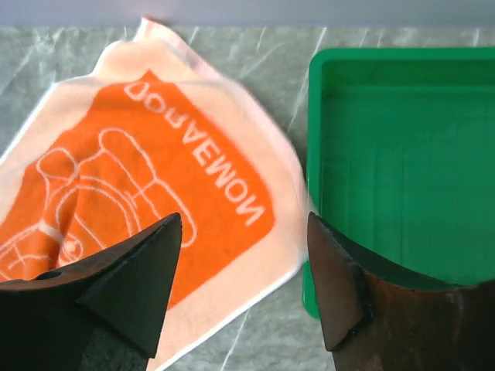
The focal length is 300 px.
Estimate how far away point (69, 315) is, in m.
0.06
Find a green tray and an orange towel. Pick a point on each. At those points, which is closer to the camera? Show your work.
Green tray: pixel (401, 127), depth ~ 32.4 cm
Orange towel: pixel (131, 143), depth ~ 35.7 cm
Comparison: 32.4 < 35.7
Closer: green tray
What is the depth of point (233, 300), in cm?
33.6
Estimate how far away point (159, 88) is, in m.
0.35
